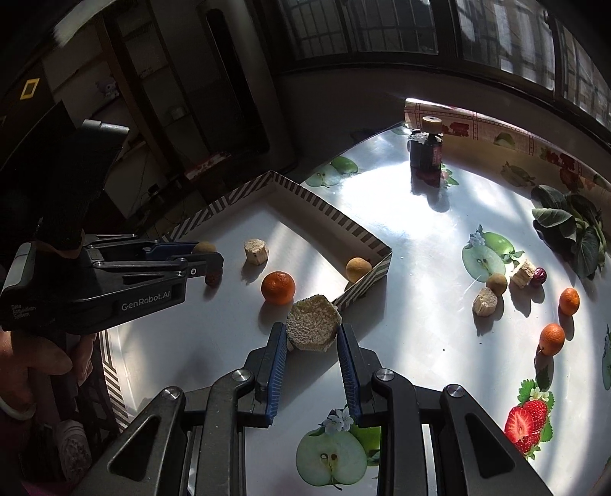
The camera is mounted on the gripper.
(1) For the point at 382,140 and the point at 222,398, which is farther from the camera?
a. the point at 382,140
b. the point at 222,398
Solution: a. the point at 382,140
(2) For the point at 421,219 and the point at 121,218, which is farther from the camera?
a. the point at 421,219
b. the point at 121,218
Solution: b. the point at 121,218
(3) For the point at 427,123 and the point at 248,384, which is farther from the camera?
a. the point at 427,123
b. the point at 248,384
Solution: a. the point at 427,123
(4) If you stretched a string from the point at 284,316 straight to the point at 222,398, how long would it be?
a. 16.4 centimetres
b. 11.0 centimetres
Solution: a. 16.4 centimetres
